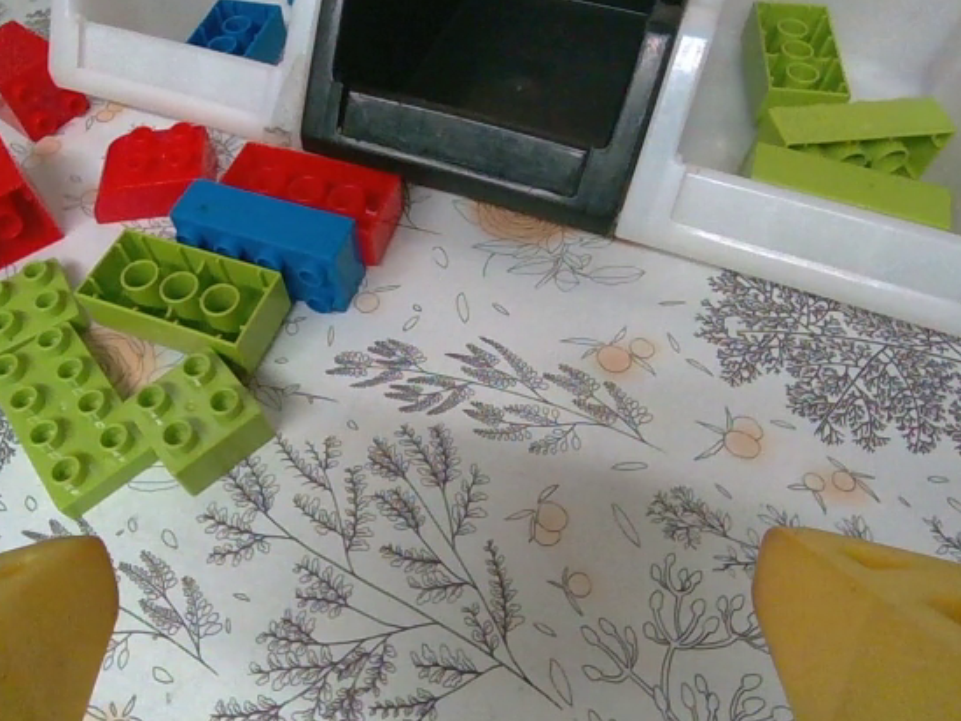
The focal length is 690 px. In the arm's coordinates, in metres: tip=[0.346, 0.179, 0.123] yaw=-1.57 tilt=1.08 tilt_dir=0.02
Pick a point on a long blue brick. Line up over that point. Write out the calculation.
Long blue brick: at (268, 242)
Spot straight below the gripper: (449, 687)
Error right in the picture ≈ -0.055 m
Error up in the picture ≈ 0.128 m
Picture right, in the arm's axes = (cos(yaw), sin(yaw)) = (cos(-1.57), sin(-1.57)) = (0.001, -1.000)
Picture up, in the arm's axes = (-sin(yaw), cos(yaw)) = (1.000, 0.001)
Move = error right · picture right + error up · picture up = -0.055 · (0.001, -1.000) + 0.128 · (1.000, 0.001) = (0.128, 0.055) m
Target = tip + move = (0.346, 0.179) + (0.128, 0.055) = (0.474, 0.234) m
Length of the move = √(0.128² + 0.055²) = 0.139 m
Already lined up (within 0.02 m)? 0.139 ≥ 0.02, so no
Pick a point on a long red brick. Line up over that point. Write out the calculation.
Long red brick: at (312, 186)
Spot straight below the gripper: (449, 687)
Error right in the picture ≈ -0.045 m
Error up in the picture ≈ 0.162 m
Picture right, in the arm's axes = (cos(yaw), sin(yaw)) = (cos(-1.57), sin(-1.57)) = (0.001, -1.000)
Picture up, in the arm's axes = (-sin(yaw), cos(yaw)) = (1.000, 0.001)
Move = error right · picture right + error up · picture up = -0.045 · (0.001, -1.000) + 0.162 · (1.000, 0.001) = (0.162, 0.045) m
Target = tip + move = (0.346, 0.179) + (0.162, 0.045) = (0.508, 0.224) m
Length of the move = √(0.162² + 0.045²) = 0.168 m
Already lined up (within 0.02 m)? 0.168 ≥ 0.02, so no
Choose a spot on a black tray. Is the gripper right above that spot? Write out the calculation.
Black tray: at (466, 133)
Spot straight below the gripper: (449, 687)
Error right in the picture ≈ 0.013 m
Error up in the picture ≈ 0.165 m
Picture right, in the arm's axes = (cos(yaw), sin(yaw)) = (cos(-1.57), sin(-1.57)) = (0.001, -1.000)
Picture up, in the arm's axes = (-sin(yaw), cos(yaw)) = (1.000, 0.001)
Move = error right · picture right + error up · picture up = 0.013 · (0.001, -1.000) + 0.165 · (1.000, 0.001) = (0.165, -0.013) m
Target = tip + move = (0.346, 0.179) + (0.165, -0.013) = (0.511, 0.166) m
Length of the move = √(0.165² + (-0.013)²) = 0.166 m
Lined up (within 0.02 m)? 0.166 ≥ 0.02, so no
